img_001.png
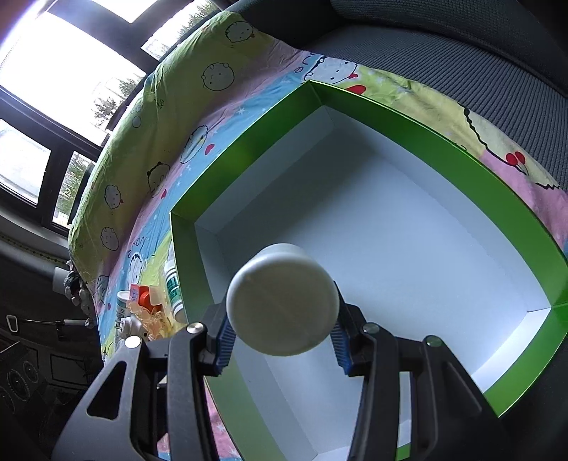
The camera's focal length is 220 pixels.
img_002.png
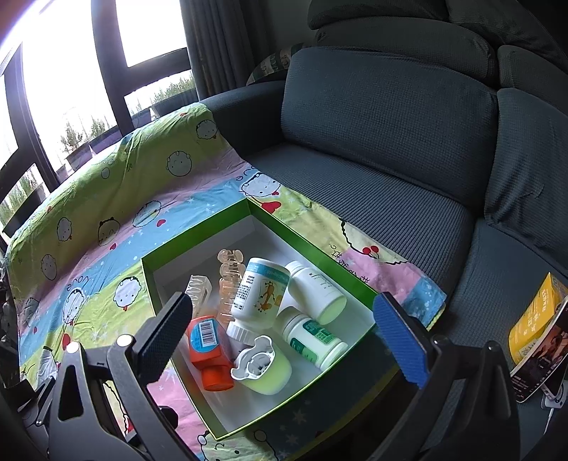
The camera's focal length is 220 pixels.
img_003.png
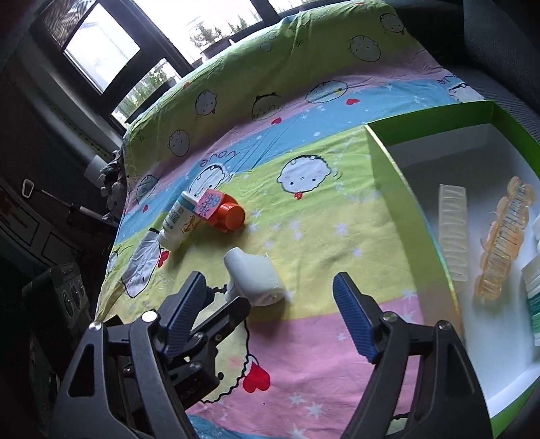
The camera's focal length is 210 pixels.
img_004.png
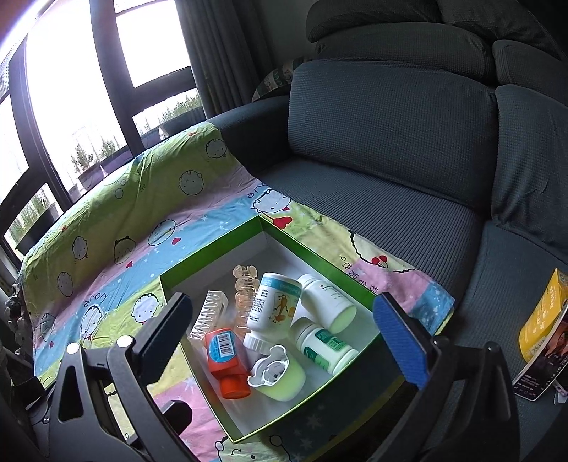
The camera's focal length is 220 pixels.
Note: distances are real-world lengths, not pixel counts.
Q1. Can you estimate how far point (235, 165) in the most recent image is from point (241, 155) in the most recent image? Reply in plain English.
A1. ~0.059m

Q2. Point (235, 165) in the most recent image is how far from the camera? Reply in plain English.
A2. It's 0.647m away.

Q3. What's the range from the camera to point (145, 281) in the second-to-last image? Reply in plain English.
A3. Estimated at 0.341m.

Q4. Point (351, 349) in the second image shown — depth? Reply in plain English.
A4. I'd say 0.161m.

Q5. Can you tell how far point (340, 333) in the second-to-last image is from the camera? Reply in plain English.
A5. Somewhere near 0.152m.

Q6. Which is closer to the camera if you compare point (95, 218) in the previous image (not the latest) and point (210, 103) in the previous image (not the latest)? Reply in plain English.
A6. The closer one is point (210, 103) in the previous image (not the latest).

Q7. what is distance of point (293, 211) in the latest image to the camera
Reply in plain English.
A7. Around 0.483m.

